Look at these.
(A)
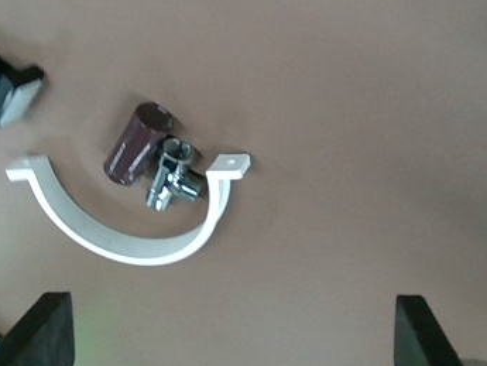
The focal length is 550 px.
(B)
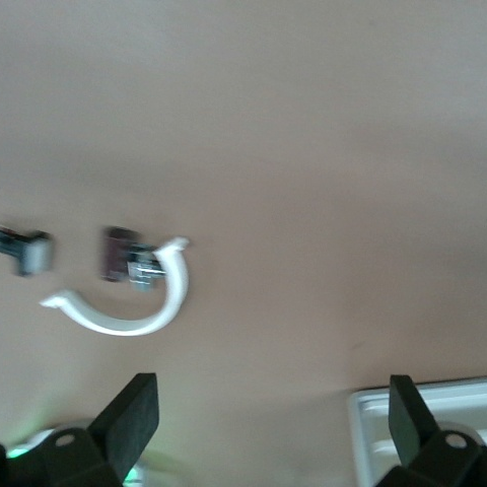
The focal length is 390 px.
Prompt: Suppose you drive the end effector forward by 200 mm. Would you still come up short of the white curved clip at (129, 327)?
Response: Yes.

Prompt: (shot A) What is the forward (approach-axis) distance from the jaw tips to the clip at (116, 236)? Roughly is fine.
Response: 292 mm.

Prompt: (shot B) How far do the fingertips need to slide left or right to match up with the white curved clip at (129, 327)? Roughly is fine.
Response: Left by 209 mm.

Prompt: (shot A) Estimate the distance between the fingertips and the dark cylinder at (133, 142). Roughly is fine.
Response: 244 mm.

